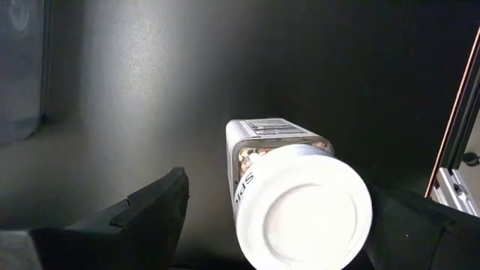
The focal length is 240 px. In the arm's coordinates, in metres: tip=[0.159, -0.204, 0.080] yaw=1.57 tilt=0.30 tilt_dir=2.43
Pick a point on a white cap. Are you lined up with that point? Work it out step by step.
White cap: pixel (304, 220)
Where the gripper would land: (264, 179)
Gap right in the image ≈ 0.003 m
Gap up in the image ≈ -0.003 m
Image right, in the arm's axes = (cos(yaw), sin(yaw)) = (cos(1.57), sin(1.57)) = (0.001, 1.000)
Image up, in the arm's axes = (-sin(yaw), cos(yaw)) = (-1.000, 0.001)
Move = gap right × image right + gap up × image up = 0.003 × (0.001, 1.000) + (-0.003) × (-1.000, 0.001) = (0.003, 0.003) m
New position = tip + move = (0.159, -0.204) + (0.003, 0.003) = (0.162, -0.201) m
Length of the move = √(0.003² + 0.003²) = 0.004 m
Lined up (within 0.02 m)? 0.004 < 0.02, so yes
